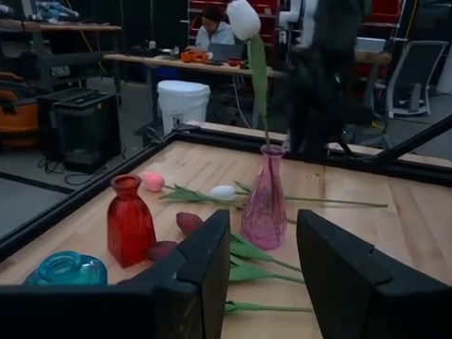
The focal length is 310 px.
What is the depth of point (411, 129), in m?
3.231
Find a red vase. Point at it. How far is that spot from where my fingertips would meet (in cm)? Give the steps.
Where the fingertips would meet: at (266, 225), depth ~ 11.0 cm
Red vase: at (130, 230), depth ~ 38.8 cm
Ahead = object depth - fingertip depth = 38.8 - 11.0 = 27.8 cm
Right of the fingertips ~ -14.7 cm
Down from the fingertips ~ 5.5 cm
Total distance = sqrt(ahead**2 + right**2 + down**2) = sqrt(27.8**2 + (-14.7)**2 + 5.5**2) = 31.9 cm
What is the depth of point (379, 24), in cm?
334.4
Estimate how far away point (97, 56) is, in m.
3.472
